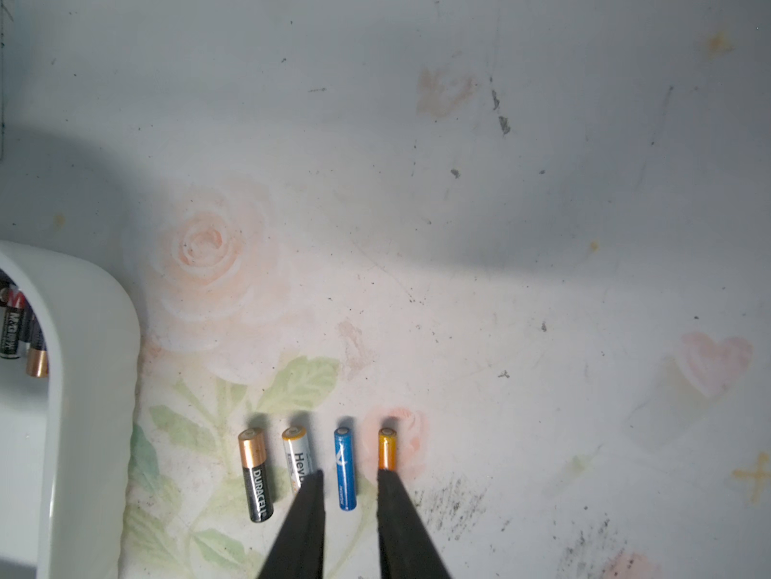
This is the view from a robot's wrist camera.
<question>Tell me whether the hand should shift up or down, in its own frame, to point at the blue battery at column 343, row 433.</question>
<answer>You'd move down.</answer>
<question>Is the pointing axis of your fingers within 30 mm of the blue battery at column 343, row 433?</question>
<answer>no</answer>
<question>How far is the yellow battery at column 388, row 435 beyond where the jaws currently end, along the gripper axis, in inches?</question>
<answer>I'd say 2.7 in.</answer>
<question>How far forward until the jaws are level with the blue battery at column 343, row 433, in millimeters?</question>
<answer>The blue battery at column 343, row 433 is 71 mm ahead.</answer>
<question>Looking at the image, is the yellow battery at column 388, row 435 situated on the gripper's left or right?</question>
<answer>The yellow battery at column 388, row 435? right.</answer>
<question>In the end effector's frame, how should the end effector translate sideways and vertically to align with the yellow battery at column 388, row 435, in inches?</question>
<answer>Move 1.0 in right and 2.3 in down.</answer>
